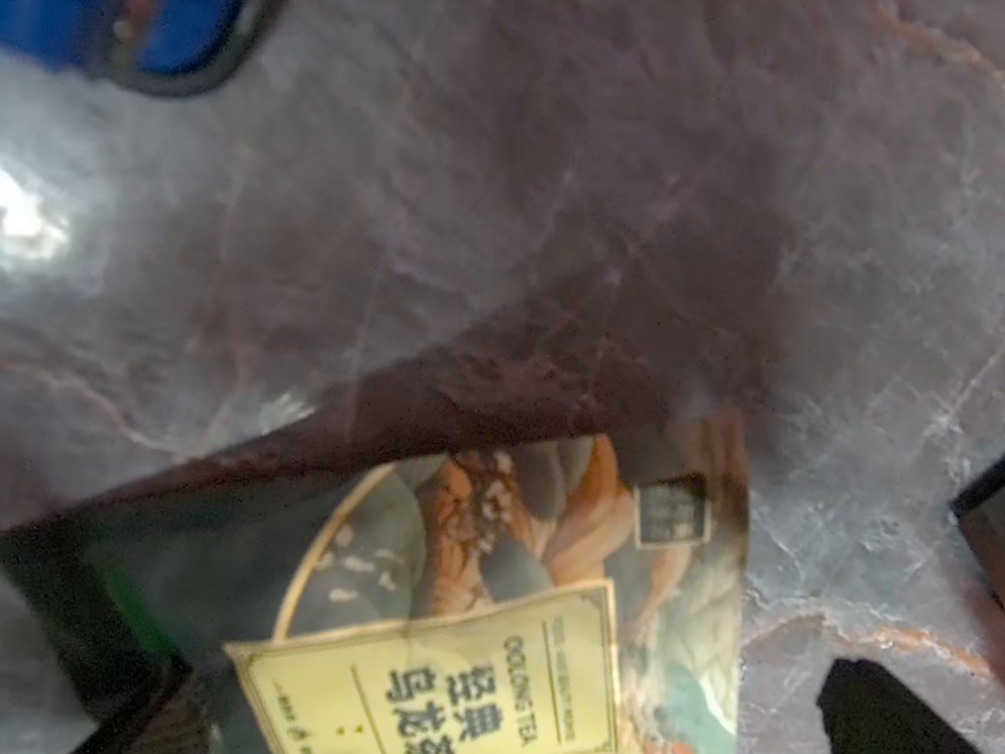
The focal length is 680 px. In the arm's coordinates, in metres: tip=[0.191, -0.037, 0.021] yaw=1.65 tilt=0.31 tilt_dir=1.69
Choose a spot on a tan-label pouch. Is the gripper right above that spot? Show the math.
Tan-label pouch: pixel (427, 646)
Spot straight below the gripper: (509, 670)
Error right in the picture ~ -0.011 m
Error up in the picture ~ 0.008 m
Picture right, in the arm's axes = (cos(yaw), sin(yaw)) = (cos(1.65), sin(1.65)) = (-0.079, 0.997)
Picture up, in the arm's axes = (-sin(yaw), cos(yaw)) = (-0.997, -0.079)
Move = error right * picture right + error up * picture up = -0.011 * (-0.079, 0.997) + 0.008 * (-0.997, -0.079) = (-0.007, -0.012) m
Goal = tip + move = (0.191, -0.037) + (-0.007, -0.012) = (0.184, -0.049) m
Distance to move = sqrt((-0.007)**2 + (-0.012)**2) = 0.014 m
Lined up (within 0.02 m)? 0.014 < 0.02, so yes
